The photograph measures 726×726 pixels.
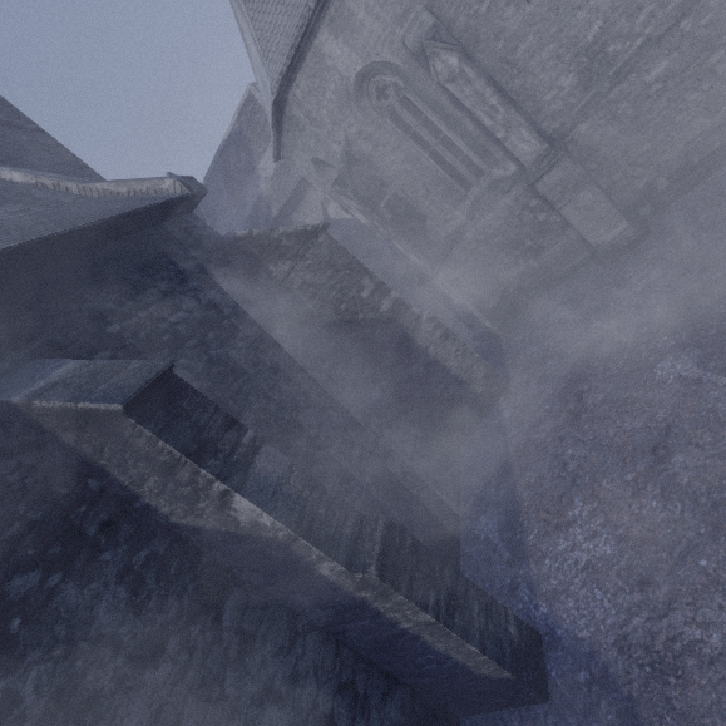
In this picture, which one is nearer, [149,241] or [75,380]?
[75,380]

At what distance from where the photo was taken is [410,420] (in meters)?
7.67

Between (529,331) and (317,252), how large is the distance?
503 cm

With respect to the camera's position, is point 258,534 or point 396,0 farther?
point 396,0

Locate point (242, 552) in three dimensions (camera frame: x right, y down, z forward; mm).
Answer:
(-1143, 1785, 3768)

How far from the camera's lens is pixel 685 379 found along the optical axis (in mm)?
5091

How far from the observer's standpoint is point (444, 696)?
172 inches

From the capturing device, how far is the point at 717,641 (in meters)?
3.30

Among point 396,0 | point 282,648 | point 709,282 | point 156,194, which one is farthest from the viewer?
point 396,0

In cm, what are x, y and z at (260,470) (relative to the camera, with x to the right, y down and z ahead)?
(-93, 97, 359)

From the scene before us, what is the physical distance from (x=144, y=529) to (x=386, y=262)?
10504 millimetres

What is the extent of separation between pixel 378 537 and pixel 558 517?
2801mm

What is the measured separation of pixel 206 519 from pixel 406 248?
7.61 m

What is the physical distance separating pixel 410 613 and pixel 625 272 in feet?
23.3

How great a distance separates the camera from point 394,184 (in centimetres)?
965

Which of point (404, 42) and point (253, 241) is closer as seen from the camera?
point (253, 241)

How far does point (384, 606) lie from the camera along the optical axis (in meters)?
3.71

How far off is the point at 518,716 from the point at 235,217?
18.1m

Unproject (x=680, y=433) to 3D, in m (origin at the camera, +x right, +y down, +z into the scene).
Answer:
(3.59, 0.79, 4.68)

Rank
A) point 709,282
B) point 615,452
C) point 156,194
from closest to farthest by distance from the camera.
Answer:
point 615,452, point 709,282, point 156,194

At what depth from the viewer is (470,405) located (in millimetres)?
8157

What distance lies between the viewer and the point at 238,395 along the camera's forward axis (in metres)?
5.39

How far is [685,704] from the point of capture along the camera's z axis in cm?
321
